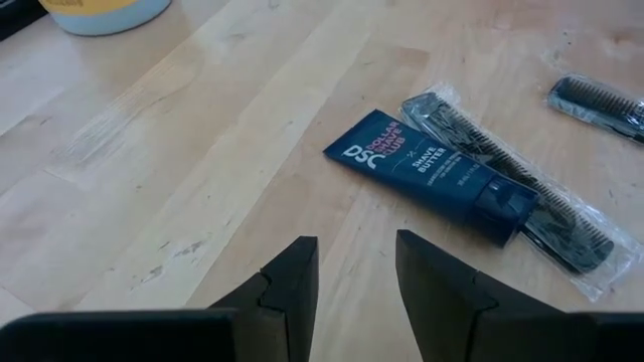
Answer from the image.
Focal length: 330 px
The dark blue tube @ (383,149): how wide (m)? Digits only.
0.030
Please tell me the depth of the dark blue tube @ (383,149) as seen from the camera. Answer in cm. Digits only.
17.4
